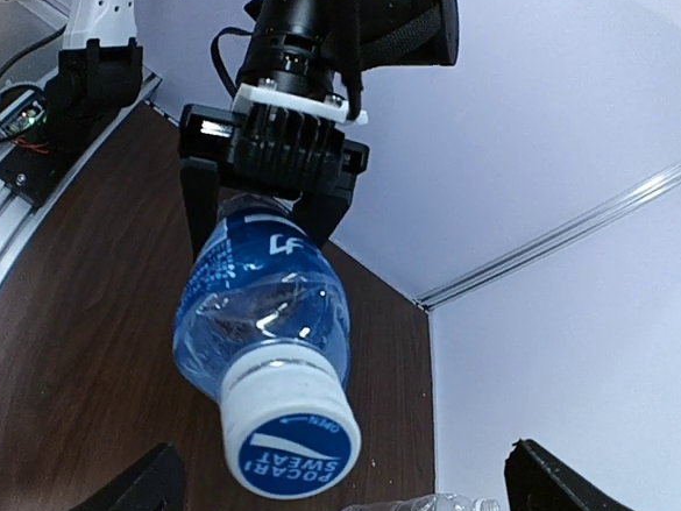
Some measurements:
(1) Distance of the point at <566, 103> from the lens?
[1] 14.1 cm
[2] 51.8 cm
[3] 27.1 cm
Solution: [2] 51.8 cm
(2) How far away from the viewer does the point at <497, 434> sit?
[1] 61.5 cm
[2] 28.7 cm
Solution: [1] 61.5 cm
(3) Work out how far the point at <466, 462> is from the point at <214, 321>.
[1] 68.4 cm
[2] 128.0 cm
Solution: [1] 68.4 cm
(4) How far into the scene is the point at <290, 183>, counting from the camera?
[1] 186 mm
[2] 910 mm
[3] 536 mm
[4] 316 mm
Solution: [1] 186 mm
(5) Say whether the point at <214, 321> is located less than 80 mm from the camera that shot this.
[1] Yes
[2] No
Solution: [2] No
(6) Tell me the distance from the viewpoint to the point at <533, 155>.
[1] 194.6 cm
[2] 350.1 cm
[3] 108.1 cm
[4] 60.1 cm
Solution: [4] 60.1 cm
